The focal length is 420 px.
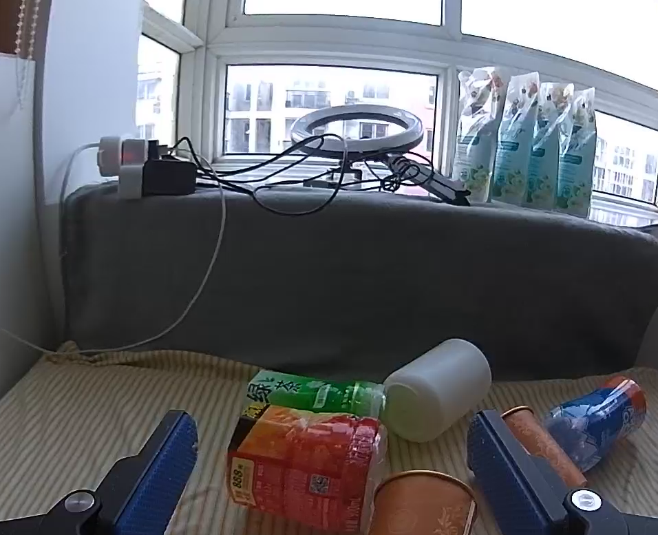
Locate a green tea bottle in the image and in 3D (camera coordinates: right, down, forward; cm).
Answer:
(313,392), at (-1.3, 10.0, 33.0)

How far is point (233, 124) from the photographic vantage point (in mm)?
1199

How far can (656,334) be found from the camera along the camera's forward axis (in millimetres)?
495

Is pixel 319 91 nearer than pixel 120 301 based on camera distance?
No

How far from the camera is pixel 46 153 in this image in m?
0.460

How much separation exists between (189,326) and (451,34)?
1089 millimetres

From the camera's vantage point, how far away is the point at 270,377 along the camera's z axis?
35.3cm

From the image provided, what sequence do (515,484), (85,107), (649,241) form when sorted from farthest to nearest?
1. (85,107)
2. (649,241)
3. (515,484)

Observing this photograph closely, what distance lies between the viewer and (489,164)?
611mm

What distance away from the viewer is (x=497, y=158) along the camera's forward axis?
0.636 m

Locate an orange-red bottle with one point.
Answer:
(307, 465)

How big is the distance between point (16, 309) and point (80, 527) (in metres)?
0.503

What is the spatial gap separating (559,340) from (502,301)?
0.110m

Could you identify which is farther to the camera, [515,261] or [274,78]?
[274,78]

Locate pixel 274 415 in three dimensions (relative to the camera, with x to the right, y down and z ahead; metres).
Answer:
(-0.037, 0.099, 0.271)

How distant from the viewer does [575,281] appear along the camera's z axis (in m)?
0.475

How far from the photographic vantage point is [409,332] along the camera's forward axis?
0.486m

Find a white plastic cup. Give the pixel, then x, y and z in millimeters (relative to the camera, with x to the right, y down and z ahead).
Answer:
(438, 388), at (91, 100, 335)

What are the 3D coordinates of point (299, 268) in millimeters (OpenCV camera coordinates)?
(-33, 1, 464)

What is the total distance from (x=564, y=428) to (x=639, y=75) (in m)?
1.475
